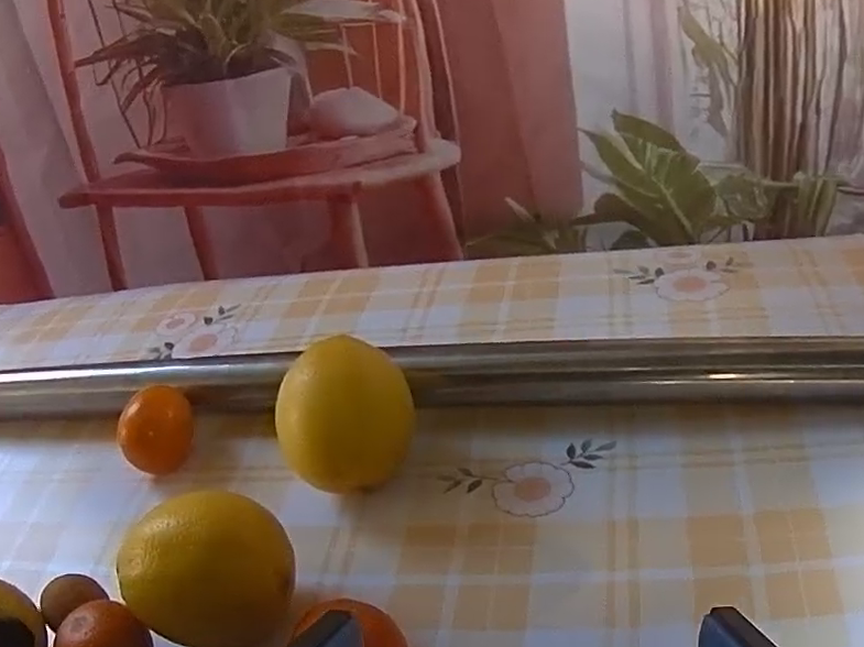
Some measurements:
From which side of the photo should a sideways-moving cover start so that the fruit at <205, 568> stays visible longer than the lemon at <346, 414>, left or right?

right

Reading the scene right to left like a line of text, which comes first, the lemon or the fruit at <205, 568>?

the lemon

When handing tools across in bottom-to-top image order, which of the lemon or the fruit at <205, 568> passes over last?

the lemon

